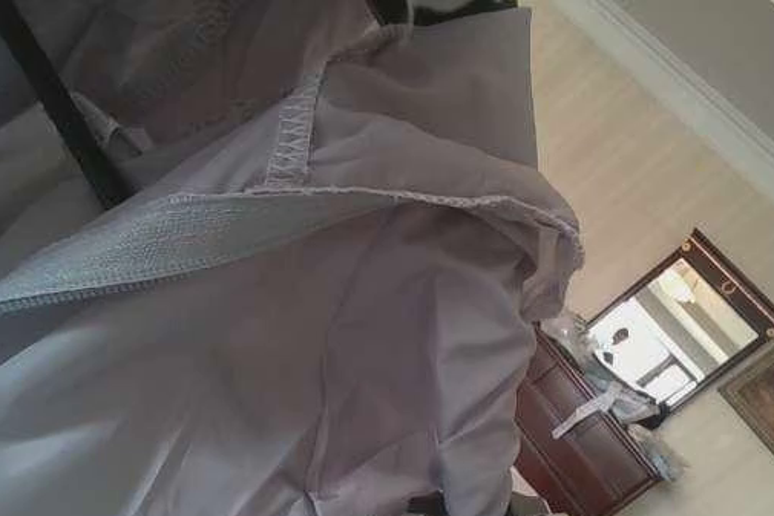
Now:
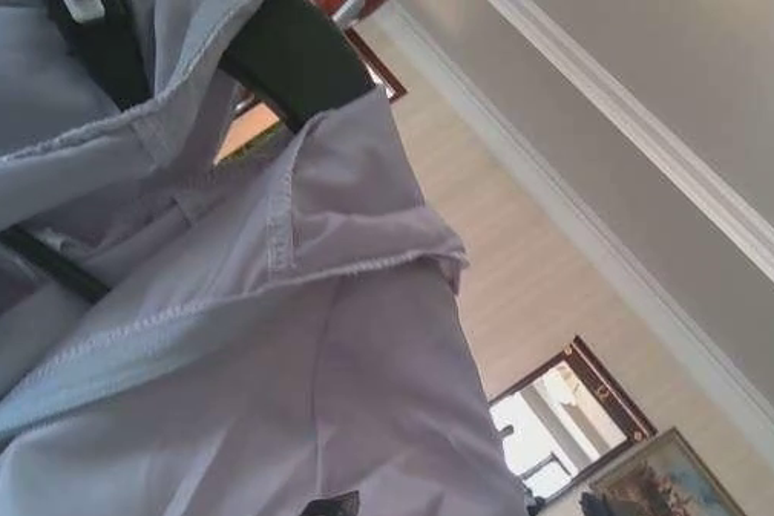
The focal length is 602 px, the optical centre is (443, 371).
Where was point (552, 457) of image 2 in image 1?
[673, 360]
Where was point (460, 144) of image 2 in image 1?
[548, 28]
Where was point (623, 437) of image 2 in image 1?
[753, 334]
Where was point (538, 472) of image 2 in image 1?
[658, 376]
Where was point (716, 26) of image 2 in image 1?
out of view
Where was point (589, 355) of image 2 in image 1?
[710, 249]
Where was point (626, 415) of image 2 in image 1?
[756, 311]
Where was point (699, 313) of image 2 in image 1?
out of view
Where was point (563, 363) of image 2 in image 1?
[680, 261]
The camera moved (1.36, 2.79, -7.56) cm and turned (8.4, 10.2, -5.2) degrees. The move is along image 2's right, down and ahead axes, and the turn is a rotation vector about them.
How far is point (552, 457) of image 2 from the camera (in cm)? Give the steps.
Same point in image 1: (673, 360)
Lens distortion: small
Corrected for the turn = (673, 360) rotated by (-8.4, -10.2, 5.2) degrees = (555, 463)
Parallax in y = 463 - 457 = 6 px, too small to triangulate
Estimated depth: about 357.7 cm
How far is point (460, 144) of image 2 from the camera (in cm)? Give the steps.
Same point in image 1: (548, 28)
Lens distortion: small
Corrected for the turn = (548, 28) rotated by (-8.4, -10.2, 5.2) degrees = (461, 147)
Parallax in y = 147 - 144 = 3 px, too small to triangulate
Estimated depth: about 439.5 cm
